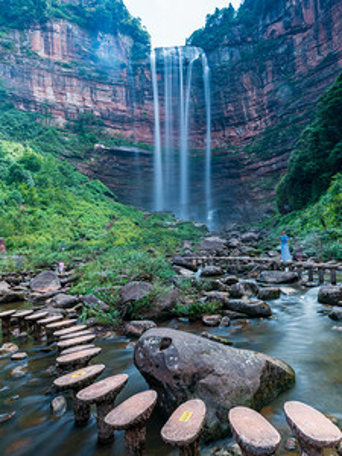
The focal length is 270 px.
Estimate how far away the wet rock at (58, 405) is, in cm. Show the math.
Edges: (58, 395), (58, 416)
Actual size ≈ 24.6 cm
Size in pixels = 416 - 395 = 21 px
Distance = focal length * actual size / size in pixels = 270 * 24.6 / 21 = 316.3 cm
